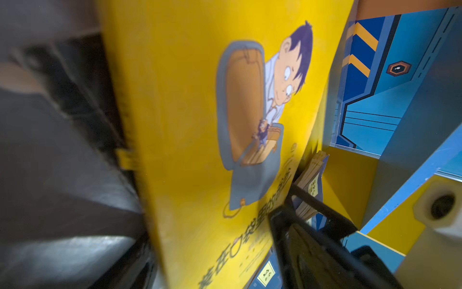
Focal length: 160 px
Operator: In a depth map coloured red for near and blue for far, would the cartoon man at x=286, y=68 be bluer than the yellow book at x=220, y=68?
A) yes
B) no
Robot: A
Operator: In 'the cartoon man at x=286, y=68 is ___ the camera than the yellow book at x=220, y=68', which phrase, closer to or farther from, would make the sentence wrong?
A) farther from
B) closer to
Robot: B
